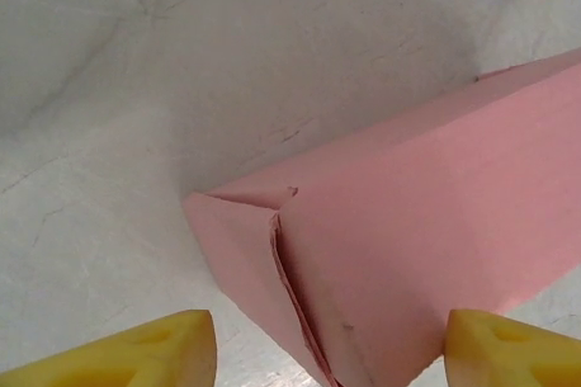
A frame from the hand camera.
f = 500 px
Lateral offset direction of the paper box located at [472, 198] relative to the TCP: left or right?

right

